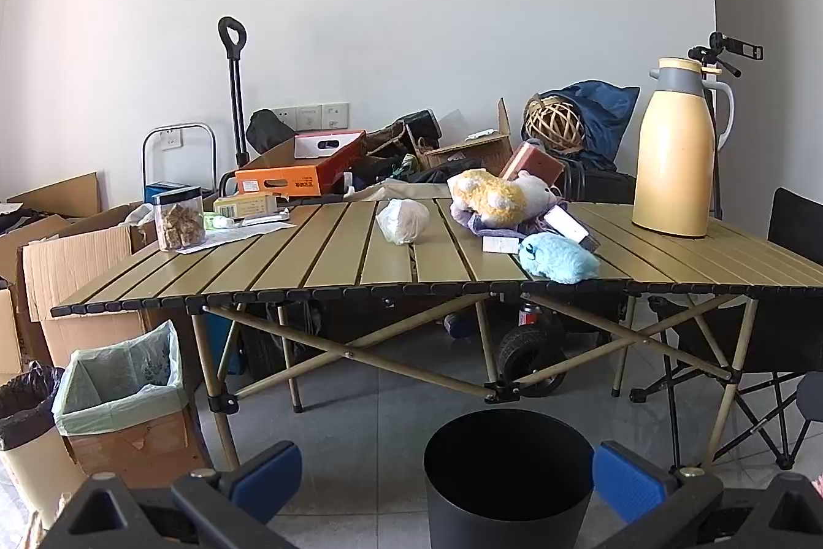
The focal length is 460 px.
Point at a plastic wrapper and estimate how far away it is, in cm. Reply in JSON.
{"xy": [401, 220], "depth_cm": 58.3}
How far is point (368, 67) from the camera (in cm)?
130.7
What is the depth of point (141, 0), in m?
1.03
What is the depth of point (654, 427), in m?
1.04
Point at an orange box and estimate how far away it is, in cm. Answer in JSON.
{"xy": [279, 173], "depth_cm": 95.4}
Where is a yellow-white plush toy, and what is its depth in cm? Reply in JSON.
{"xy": [504, 203], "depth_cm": 55.4}
